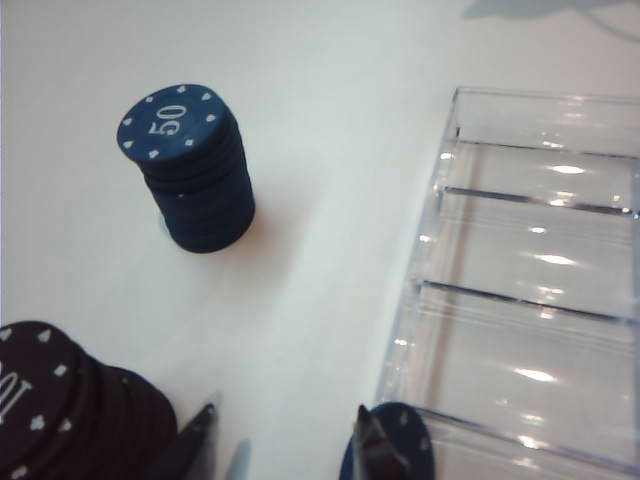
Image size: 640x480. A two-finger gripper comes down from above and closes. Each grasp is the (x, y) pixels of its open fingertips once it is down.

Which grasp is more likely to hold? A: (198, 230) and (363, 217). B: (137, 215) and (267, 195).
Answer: B

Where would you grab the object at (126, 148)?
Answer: [[133, 218], [273, 143]]

